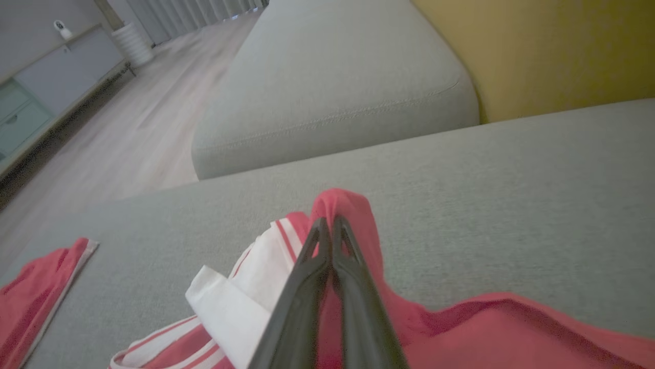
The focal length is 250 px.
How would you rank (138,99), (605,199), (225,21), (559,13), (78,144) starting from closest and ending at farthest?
1. (605,199)
2. (559,13)
3. (78,144)
4. (138,99)
5. (225,21)

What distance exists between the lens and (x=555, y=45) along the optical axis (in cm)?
28.9

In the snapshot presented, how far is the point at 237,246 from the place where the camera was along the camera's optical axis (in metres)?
0.239

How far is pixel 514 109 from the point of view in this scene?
0.376m

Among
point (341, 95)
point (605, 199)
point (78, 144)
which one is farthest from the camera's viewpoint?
point (78, 144)

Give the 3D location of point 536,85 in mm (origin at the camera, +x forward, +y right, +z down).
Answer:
(332, 285, -162)

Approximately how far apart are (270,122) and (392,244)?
1.120 ft

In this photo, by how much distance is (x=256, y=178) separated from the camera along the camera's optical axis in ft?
1.050

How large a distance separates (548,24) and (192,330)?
481 mm

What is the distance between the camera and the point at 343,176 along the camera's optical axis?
0.274 meters

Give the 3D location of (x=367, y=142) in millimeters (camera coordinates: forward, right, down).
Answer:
(427, 67, -106)

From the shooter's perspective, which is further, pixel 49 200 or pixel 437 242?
pixel 49 200

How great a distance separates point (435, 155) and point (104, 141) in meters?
2.048

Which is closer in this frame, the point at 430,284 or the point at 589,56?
the point at 430,284

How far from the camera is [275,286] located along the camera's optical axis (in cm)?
17.7

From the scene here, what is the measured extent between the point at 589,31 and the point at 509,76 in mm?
98

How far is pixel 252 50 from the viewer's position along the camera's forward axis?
678 millimetres

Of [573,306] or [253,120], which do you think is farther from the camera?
[253,120]

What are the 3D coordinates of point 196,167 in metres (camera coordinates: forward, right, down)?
(0.503, -0.262, -0.074)

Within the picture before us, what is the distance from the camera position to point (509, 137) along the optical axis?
9.90 inches

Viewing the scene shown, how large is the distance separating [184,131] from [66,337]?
1302 mm

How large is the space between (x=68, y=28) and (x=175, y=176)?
8.327 ft

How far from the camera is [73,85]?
1.840 meters
